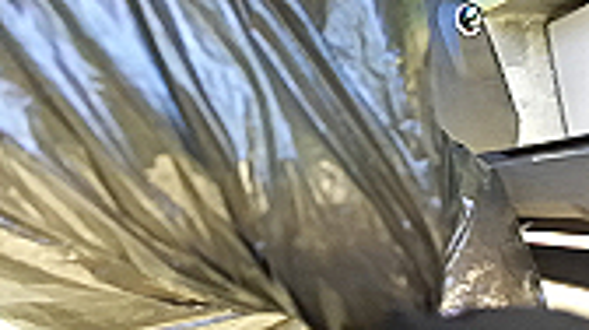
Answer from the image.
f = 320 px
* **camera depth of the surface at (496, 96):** 55.6 cm
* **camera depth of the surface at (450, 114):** 52.7 cm
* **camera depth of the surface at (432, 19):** 50.4 cm
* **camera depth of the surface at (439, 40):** 53.6 cm
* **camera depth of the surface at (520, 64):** 96.2 cm
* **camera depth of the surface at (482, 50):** 55.7 cm
